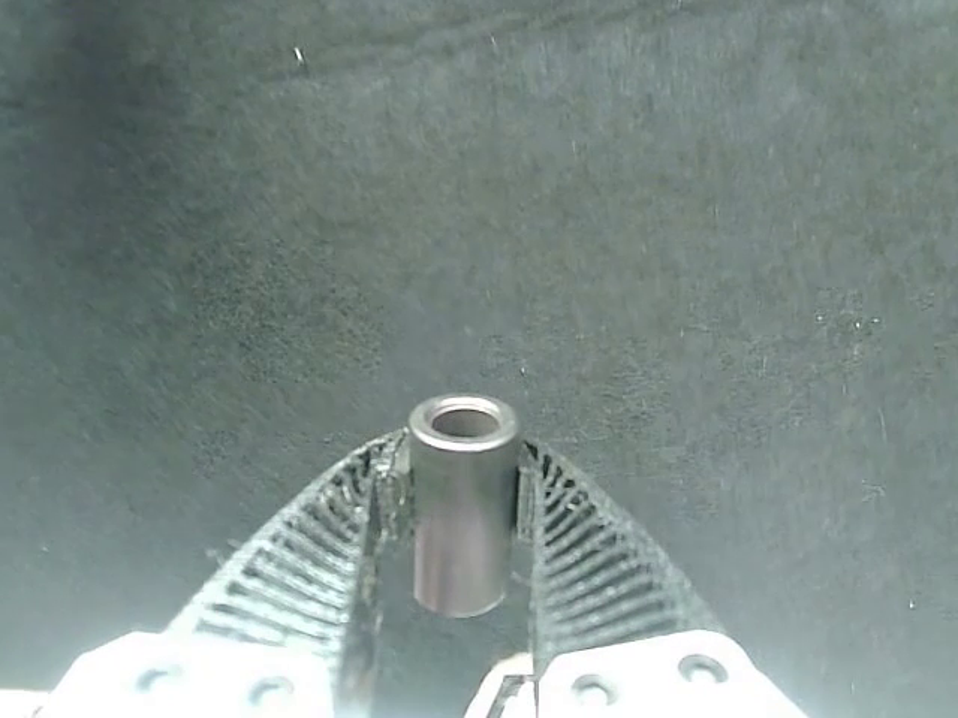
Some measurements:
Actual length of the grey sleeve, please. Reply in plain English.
Taking its longest dimension, the grey sleeve measures about 43 millimetres.
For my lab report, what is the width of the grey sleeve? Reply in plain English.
The true width of the grey sleeve is 19 millimetres.
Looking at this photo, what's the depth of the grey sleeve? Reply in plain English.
Relative to the camera, the grey sleeve sits at a depth of 121 millimetres.
